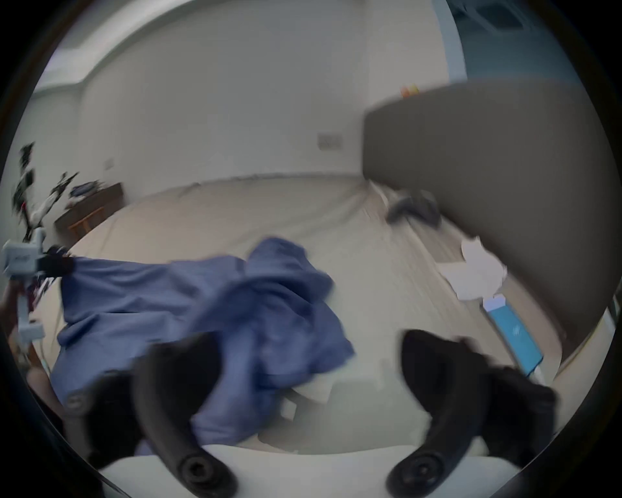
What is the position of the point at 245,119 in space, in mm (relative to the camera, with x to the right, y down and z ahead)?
(-457, -901, 1016)

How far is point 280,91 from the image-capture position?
0.936m

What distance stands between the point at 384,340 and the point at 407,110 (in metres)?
0.845

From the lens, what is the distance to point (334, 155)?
1.207 metres

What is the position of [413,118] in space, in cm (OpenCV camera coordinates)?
(40.8, -51.8, 53.3)

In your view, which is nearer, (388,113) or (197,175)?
(388,113)

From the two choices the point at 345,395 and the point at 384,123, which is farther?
the point at 384,123

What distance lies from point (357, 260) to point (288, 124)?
1176mm

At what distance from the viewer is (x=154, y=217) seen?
2.028 ft

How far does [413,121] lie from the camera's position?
539mm

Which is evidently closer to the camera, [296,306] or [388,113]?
[296,306]

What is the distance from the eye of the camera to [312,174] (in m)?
1.152

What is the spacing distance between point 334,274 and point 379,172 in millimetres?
883

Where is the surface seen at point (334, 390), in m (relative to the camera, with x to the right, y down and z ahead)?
(0.022, 0.133, 0.139)

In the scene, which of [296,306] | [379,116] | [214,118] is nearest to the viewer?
[296,306]

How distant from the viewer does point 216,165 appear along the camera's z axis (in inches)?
45.62

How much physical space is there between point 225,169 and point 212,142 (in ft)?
0.767

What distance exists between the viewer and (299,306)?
0.199 m

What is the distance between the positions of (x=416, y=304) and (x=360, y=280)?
0.308 feet

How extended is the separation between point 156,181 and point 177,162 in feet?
0.947

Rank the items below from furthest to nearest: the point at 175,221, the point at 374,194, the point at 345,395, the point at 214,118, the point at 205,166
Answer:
the point at 205,166, the point at 214,118, the point at 374,194, the point at 175,221, the point at 345,395

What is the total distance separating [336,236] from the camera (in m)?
0.404

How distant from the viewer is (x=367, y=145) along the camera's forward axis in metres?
1.062
